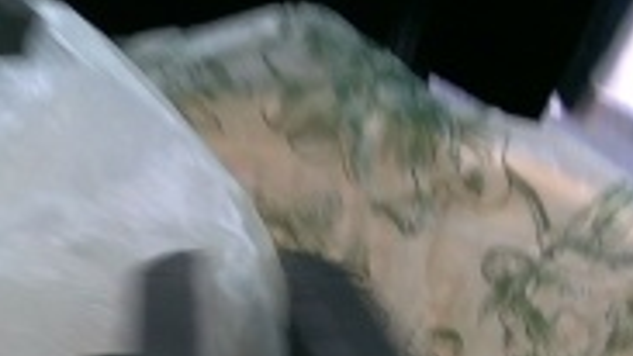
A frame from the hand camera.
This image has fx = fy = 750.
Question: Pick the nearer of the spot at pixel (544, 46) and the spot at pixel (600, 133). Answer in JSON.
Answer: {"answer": "spot at pixel (544, 46)"}

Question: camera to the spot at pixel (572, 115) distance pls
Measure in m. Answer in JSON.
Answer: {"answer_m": 2.15}

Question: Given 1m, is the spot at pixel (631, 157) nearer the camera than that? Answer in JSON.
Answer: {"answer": false}

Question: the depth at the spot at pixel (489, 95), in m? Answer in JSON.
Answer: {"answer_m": 1.68}

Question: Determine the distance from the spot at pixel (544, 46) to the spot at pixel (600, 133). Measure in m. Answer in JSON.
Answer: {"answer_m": 0.59}

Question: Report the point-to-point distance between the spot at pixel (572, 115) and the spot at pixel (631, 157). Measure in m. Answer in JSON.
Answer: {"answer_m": 0.20}

